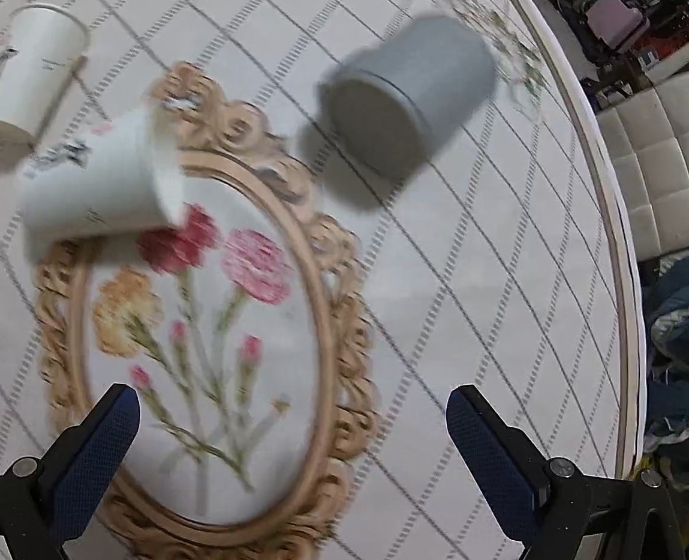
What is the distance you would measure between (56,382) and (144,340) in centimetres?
6.8

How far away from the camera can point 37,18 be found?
0.13 metres

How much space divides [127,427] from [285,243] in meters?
0.15

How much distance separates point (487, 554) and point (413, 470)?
13.5cm

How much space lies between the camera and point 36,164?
0.443 feet

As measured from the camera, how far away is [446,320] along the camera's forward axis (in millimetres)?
250

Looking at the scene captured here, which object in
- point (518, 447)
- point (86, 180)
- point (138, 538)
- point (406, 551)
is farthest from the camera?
point (406, 551)

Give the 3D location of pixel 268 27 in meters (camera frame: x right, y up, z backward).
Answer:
(-0.054, 0.205, -0.244)

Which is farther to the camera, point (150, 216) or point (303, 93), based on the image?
point (303, 93)

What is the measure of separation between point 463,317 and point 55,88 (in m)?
0.33

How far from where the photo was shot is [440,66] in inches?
7.41

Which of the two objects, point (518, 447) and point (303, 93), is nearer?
point (518, 447)

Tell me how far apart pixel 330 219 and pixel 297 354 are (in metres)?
0.09

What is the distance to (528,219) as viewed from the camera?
29.0cm

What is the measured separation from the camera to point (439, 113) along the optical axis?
0.624ft

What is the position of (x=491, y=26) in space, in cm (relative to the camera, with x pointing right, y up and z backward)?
(18.2, 29.0, -33.0)

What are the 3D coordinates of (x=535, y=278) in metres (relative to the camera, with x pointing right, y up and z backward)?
(0.162, 0.002, -0.283)

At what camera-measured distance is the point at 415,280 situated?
24.7cm

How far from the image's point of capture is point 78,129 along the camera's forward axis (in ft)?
0.63

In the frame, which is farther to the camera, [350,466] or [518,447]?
[350,466]

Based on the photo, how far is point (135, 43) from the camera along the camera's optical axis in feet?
0.69

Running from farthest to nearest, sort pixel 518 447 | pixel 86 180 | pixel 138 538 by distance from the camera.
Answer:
pixel 138 538 → pixel 86 180 → pixel 518 447

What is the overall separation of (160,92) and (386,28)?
8.09 inches
